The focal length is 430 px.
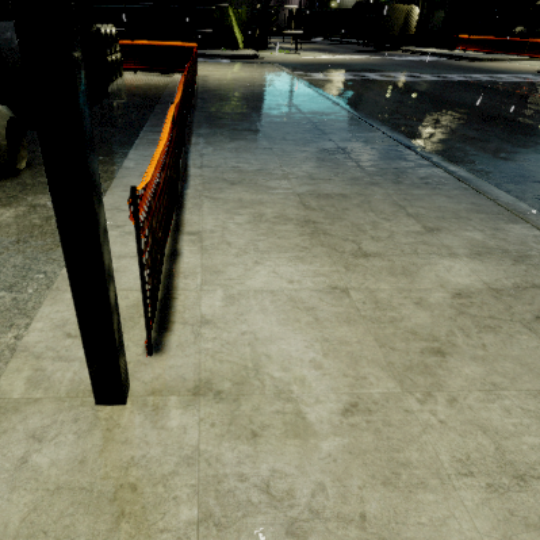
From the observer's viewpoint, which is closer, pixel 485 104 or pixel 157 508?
pixel 157 508

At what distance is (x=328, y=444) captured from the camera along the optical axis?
228 cm

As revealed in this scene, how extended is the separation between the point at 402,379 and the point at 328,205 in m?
3.20

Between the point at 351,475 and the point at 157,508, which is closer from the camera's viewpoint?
the point at 157,508

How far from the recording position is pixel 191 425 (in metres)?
2.30

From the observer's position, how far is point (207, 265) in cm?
400

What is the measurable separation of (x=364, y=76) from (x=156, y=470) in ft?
80.1

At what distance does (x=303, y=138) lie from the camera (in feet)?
29.4

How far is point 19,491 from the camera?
184 centimetres

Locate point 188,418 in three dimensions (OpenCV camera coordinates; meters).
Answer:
(-0.47, 0.85, 2.34)

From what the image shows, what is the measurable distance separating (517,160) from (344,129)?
11.1 feet

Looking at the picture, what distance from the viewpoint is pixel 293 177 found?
6.60 m

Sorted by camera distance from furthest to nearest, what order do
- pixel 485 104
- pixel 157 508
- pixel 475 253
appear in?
pixel 485 104 > pixel 475 253 > pixel 157 508

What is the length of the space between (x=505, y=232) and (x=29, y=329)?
4907 millimetres

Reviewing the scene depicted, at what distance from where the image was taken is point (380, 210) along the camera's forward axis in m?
5.57

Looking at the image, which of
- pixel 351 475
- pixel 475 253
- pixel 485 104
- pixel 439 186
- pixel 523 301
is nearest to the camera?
pixel 351 475

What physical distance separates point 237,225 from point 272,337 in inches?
82.2

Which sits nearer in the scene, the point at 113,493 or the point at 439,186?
the point at 113,493

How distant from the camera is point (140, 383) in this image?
8.39 ft

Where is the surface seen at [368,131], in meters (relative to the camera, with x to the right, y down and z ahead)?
(2.00, -2.84, 9.80)

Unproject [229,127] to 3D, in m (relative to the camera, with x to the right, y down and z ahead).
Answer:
(-0.93, -2.99, 9.64)

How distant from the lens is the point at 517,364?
3044 mm

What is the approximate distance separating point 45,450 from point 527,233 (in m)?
5.18
